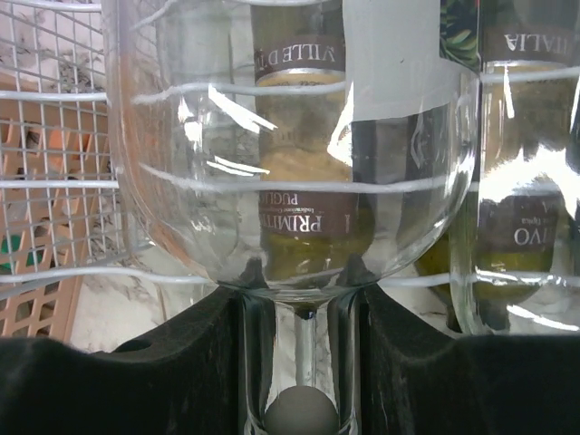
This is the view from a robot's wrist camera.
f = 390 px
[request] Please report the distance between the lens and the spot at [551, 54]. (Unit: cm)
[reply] 15.7 cm.
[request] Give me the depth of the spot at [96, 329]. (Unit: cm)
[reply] 32.8 cm.
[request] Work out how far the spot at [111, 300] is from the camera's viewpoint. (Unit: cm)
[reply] 32.2 cm.
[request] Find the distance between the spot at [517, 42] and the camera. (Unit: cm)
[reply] 15.8 cm.
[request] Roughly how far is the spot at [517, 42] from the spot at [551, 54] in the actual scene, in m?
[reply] 0.015 m.
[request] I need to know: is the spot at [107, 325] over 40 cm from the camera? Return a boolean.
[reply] False
